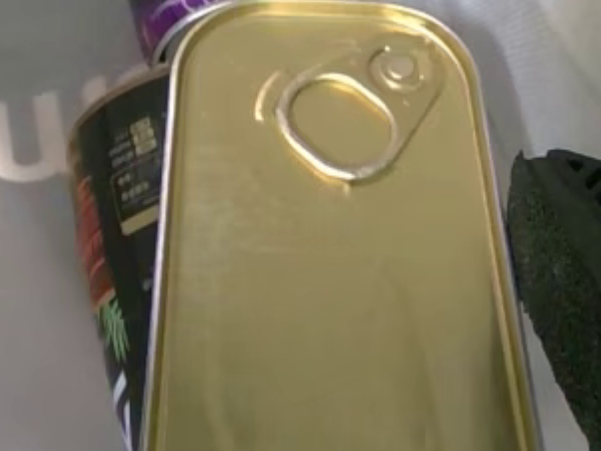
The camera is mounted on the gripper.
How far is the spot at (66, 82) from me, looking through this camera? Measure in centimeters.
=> It's 27.0 cm away.
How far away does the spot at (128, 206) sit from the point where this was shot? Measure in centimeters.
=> I'd estimate 18.6 cm.
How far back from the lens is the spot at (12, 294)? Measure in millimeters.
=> It's 247 mm away.
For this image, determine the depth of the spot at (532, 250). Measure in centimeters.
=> Approximately 11.0 cm.
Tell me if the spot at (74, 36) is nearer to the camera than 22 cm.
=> No
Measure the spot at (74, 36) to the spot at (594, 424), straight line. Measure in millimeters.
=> The distance is about 235 mm.
